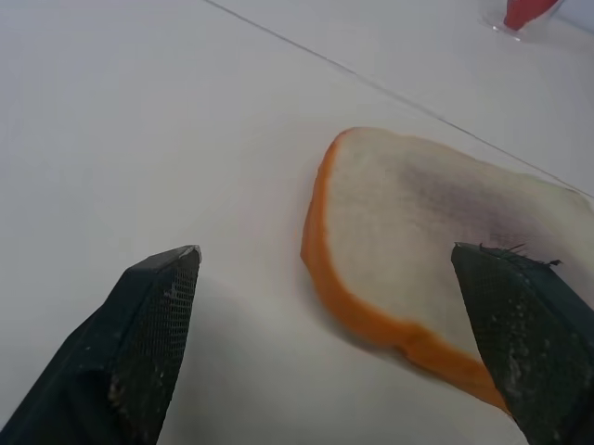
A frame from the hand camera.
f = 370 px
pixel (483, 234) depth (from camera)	5.7 inches
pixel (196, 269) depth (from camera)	3.9 inches
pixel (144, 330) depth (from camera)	2.6 inches
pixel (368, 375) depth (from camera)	4.7 inches
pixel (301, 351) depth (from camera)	4.7 inches
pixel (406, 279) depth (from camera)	4.6 inches
